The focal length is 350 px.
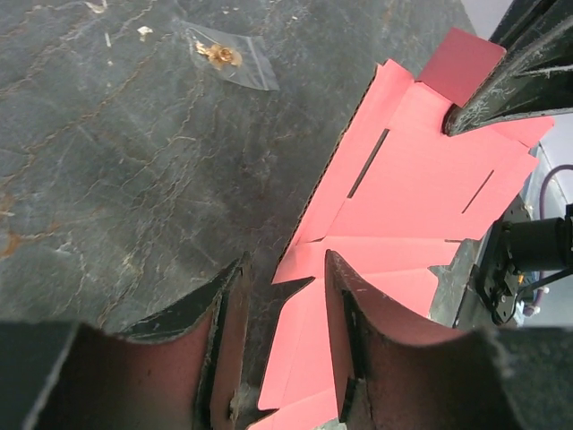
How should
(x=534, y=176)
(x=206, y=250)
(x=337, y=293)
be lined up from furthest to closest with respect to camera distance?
(x=534, y=176), (x=206, y=250), (x=337, y=293)

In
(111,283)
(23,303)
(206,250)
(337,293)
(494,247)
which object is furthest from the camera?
(494,247)

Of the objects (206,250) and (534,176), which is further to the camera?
(534,176)

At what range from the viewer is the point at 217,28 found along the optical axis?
232mm

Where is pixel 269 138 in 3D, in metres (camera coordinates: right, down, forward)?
(-0.016, -0.054, 0.243)

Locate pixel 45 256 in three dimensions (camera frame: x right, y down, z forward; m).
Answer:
(-0.108, 0.018, 0.153)

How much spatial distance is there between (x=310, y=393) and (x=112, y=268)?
0.449ft

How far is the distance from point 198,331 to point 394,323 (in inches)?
1.59

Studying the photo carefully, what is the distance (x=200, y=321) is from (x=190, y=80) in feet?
0.58

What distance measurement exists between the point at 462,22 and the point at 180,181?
1.686 ft

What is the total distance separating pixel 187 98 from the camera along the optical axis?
210 mm

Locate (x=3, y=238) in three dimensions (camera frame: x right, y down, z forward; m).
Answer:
(-0.120, 0.010, 0.145)

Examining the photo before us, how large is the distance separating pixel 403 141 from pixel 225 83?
130mm

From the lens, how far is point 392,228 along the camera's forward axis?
19.6 cm

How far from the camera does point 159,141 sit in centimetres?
19.4

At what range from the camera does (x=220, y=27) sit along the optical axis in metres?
0.23

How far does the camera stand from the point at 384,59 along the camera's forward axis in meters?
0.36

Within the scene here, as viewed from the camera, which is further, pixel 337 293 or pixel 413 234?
pixel 413 234

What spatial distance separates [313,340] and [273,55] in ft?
0.66

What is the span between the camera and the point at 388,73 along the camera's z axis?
0.392 ft

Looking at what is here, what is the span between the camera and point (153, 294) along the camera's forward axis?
178 mm

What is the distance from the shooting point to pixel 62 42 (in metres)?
0.17

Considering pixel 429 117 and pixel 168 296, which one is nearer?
pixel 429 117
